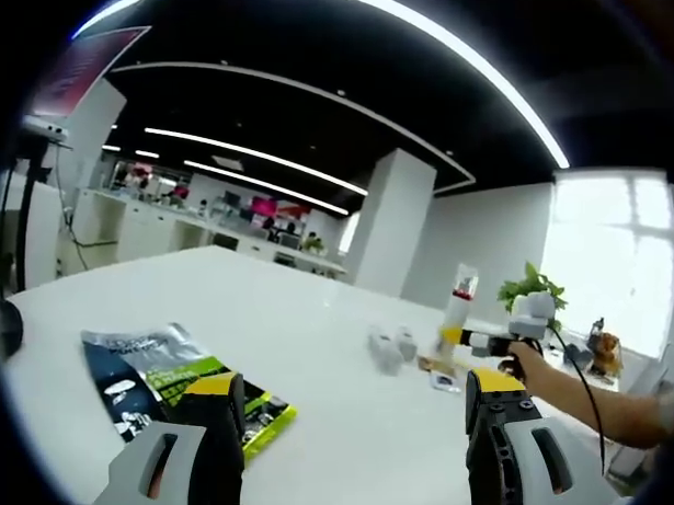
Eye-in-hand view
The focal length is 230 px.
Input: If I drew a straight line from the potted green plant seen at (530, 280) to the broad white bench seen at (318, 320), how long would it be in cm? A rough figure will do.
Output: 99
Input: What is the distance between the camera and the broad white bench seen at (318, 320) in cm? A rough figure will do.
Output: 42
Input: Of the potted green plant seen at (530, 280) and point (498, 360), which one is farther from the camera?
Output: potted green plant seen at (530, 280)
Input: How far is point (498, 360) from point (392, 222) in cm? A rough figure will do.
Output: 273
